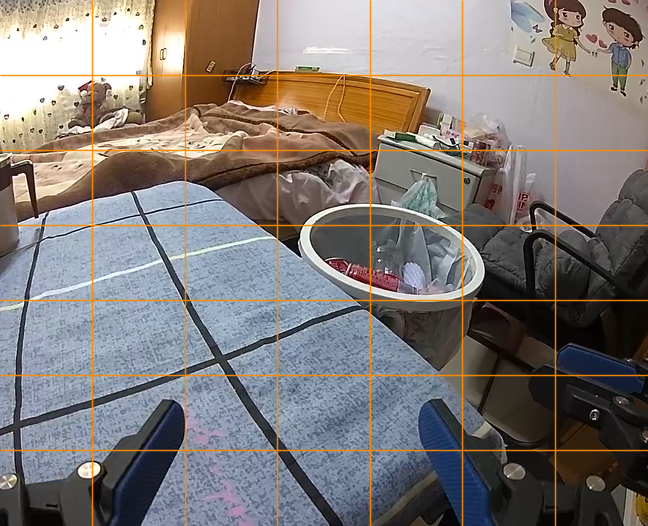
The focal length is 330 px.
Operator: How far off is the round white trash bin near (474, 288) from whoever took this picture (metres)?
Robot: Roughly 0.340m.
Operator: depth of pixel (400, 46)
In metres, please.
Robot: Roughly 1.404m.
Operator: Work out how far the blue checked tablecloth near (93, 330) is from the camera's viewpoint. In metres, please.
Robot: Roughly 0.212m.
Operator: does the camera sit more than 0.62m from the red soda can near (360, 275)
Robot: No.
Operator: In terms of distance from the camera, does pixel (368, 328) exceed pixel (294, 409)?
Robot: Yes.
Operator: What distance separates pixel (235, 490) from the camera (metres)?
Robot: Roughly 0.134m.
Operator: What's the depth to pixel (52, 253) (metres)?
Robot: Roughly 0.301m.
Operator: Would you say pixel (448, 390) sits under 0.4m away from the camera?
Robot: Yes.
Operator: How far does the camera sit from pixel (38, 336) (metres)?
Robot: Roughly 0.191m.
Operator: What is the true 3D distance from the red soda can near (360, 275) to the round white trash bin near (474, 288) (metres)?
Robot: Roughly 0.132m.
